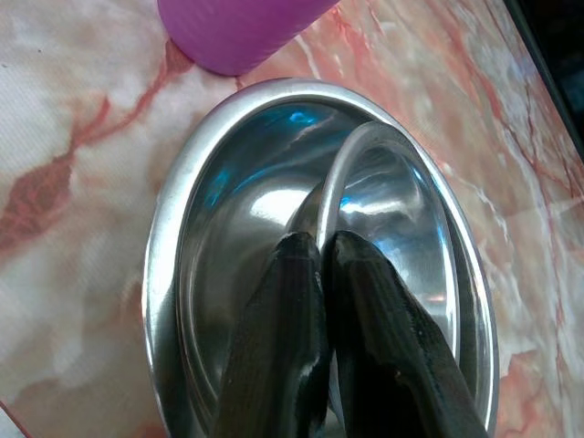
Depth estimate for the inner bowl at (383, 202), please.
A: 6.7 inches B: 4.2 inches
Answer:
A
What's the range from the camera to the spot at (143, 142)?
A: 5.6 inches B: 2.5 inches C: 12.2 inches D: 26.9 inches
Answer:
A
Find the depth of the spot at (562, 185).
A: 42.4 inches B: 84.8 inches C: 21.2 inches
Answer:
C
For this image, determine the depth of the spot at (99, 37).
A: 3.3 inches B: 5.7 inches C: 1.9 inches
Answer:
B
